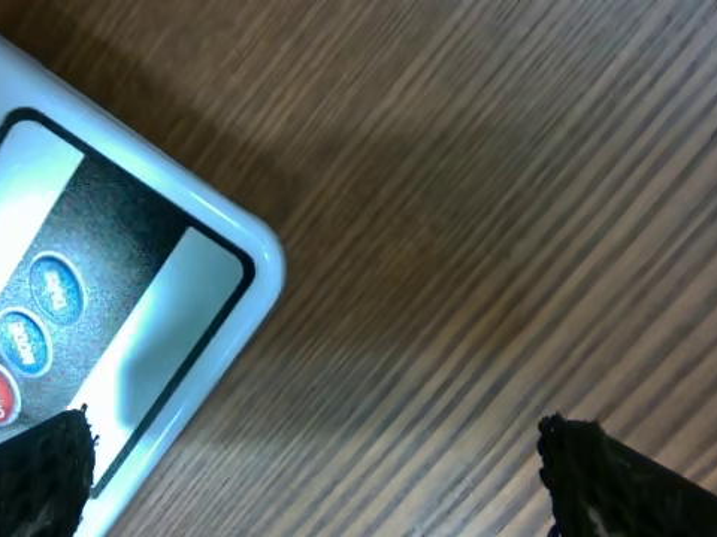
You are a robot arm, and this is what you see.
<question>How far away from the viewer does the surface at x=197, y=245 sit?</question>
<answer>Close to 9.7 cm.</answer>
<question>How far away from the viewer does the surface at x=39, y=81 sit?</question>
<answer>Close to 8.7 cm.</answer>
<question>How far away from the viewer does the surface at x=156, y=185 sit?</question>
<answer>Close to 9.3 cm.</answer>
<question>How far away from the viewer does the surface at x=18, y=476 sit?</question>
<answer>Close to 7.0 cm.</answer>
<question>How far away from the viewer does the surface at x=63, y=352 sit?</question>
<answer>Close to 9.8 cm.</answer>
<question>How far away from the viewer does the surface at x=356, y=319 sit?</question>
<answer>Close to 11.9 cm.</answer>
